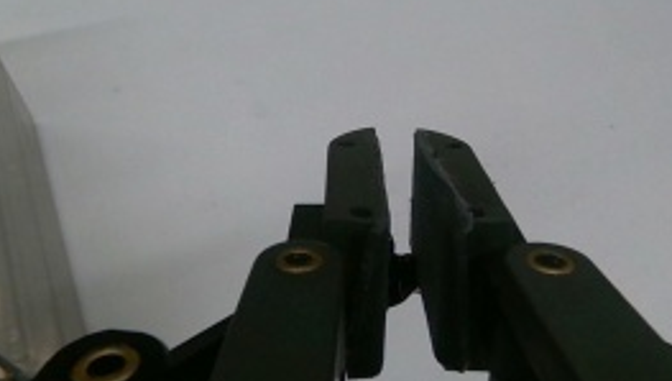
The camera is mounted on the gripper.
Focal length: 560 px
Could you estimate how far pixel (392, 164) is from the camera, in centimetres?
23 cm
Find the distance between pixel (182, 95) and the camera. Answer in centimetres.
24 cm
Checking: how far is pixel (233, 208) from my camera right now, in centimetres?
22 cm
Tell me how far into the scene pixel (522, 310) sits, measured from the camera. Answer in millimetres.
67 mm
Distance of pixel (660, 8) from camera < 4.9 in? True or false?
false
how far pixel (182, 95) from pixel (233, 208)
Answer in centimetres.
6 cm
